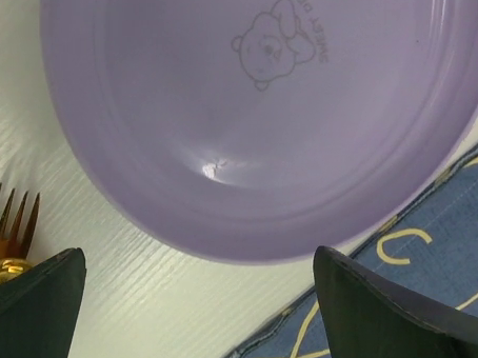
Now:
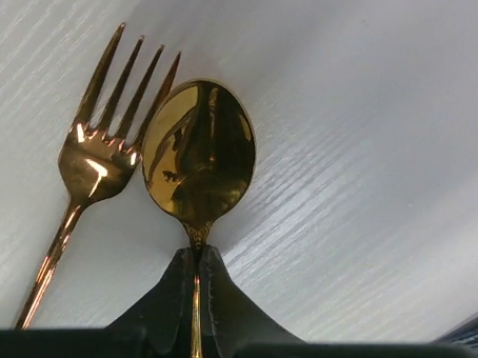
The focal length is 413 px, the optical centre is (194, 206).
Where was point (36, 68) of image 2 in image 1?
out of view
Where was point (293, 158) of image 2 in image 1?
[124, 245]
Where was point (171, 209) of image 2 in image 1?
hidden
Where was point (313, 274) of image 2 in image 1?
[151, 313]
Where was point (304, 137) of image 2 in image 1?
[129, 232]
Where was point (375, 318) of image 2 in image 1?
[199, 334]
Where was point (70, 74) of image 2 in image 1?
out of view
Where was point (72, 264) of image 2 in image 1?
out of view
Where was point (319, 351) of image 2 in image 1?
on the gripper
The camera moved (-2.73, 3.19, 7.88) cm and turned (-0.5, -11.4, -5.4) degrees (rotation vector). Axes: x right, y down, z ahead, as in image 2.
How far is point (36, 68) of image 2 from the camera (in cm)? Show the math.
Same point in image 1: out of view, so can't triangulate
Depth by eye ≈ 12.0 cm
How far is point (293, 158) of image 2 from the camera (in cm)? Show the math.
Same point in image 1: (124, 245)
Lens distortion: small
Corrected for the turn = (124, 245) rotated by (0.5, 11.4, 5.4) degrees = (204, 238)
Shift in x = 204 − 293 = -89 px
Pixels from centre = 204 − 194 = 10 px
Depth = (focal length × move right − pixels from centre × move ahead) / shift = (413 × (-2.73) − 10 × 7.88) / (-89) = (-1127.49 − 78.8) / (-89) = -1206.29 / (-89) = 13.6 cm
